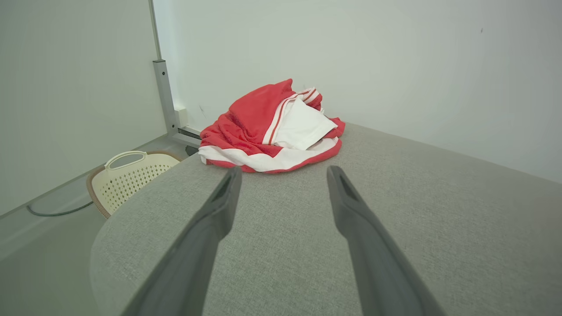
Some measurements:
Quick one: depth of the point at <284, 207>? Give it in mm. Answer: 271 mm
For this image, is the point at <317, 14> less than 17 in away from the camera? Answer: no
